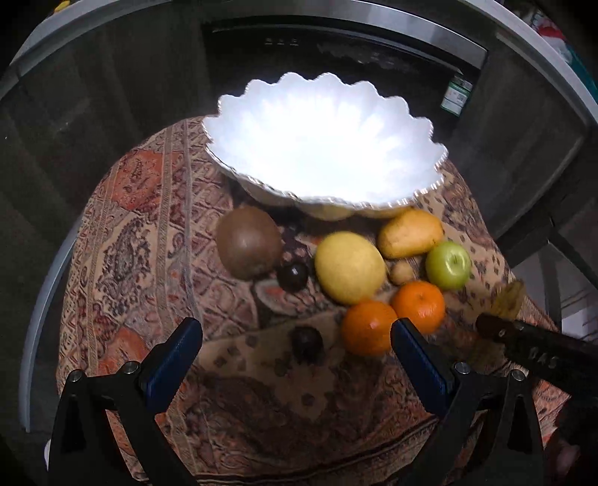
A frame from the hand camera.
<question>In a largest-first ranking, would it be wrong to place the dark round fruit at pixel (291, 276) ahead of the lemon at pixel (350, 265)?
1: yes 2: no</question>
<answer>1</answer>
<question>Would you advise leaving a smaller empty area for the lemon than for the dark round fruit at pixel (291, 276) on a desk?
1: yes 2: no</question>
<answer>2</answer>
